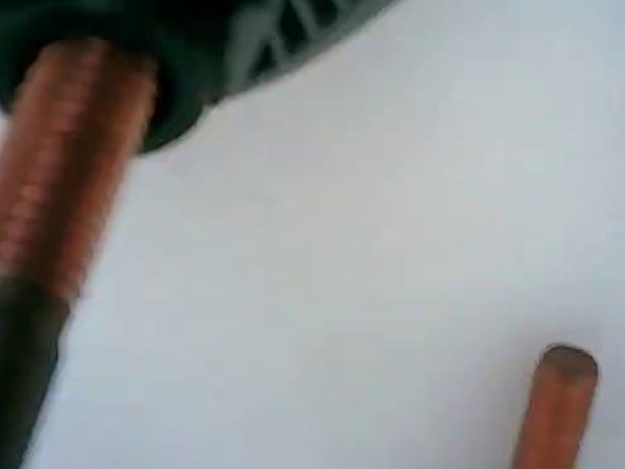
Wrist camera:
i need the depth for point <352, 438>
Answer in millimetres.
200 mm.

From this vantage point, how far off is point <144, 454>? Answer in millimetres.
184 mm.

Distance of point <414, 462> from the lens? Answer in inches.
7.8 in.

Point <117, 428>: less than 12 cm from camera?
Nope.

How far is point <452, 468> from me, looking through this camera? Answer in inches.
7.8 in.

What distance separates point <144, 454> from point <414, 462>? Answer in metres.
0.092 m.

